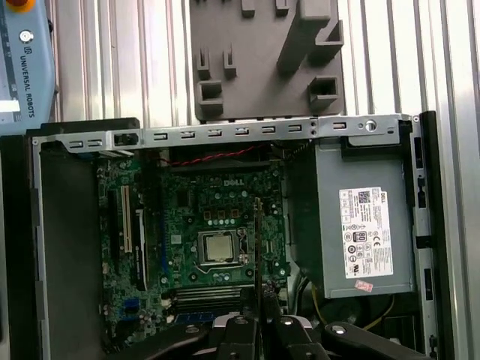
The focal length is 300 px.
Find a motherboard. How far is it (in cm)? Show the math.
Position in the image: (177, 229)
Edge pixels: (102, 253), (285, 246)
Apparent size = √((285 - 102)² + (253 - 246)²) = 183 px
Real size ≈ 24.2 cm
Depth = focal length × real size / apparent size = 300 × 24.2 / 183 = 39.7 cm
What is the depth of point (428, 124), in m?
0.245
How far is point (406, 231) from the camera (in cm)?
25.8
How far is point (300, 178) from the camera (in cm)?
32.6
